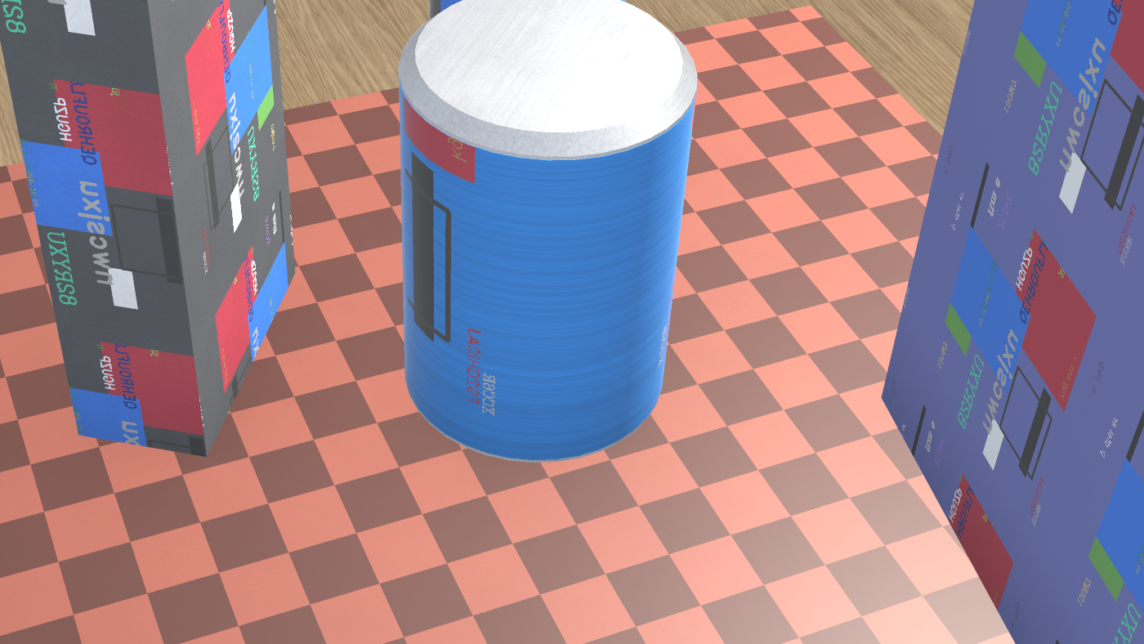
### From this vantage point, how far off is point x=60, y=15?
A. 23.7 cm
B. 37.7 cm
B.

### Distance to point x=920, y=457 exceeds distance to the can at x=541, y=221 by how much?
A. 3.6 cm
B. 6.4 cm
B.

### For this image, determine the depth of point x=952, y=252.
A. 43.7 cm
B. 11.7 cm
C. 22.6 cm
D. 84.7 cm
A.

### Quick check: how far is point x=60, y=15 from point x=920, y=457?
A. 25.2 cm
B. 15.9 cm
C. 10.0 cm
A.

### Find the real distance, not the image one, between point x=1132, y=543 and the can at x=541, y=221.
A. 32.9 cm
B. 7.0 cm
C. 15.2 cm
C.

